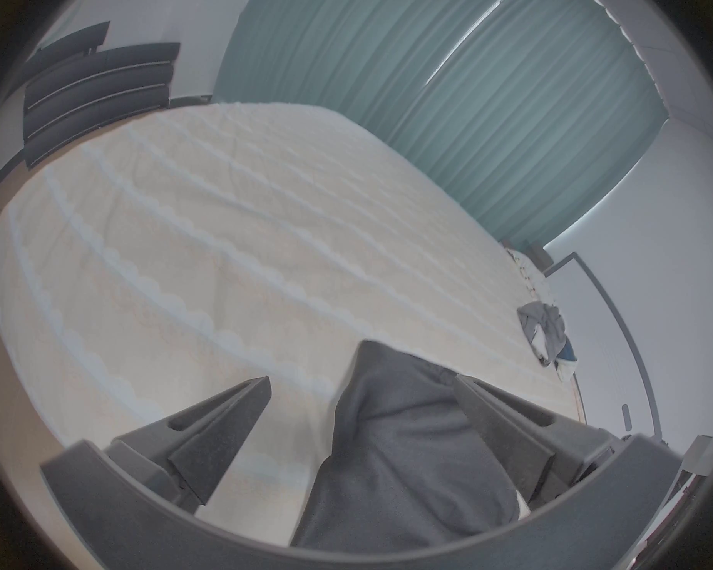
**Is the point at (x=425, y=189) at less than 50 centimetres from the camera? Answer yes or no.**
no

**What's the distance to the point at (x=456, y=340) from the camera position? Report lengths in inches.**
Approximately 12.1 inches.

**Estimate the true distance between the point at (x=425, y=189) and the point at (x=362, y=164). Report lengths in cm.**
Somewhere around 40.3 centimetres.

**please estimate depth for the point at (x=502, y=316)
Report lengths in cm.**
Estimated at 49.7 centimetres.

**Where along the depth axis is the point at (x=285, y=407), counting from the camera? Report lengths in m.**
The point at (x=285, y=407) sits about 0.136 metres away.

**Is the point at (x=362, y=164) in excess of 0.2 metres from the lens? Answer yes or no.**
yes

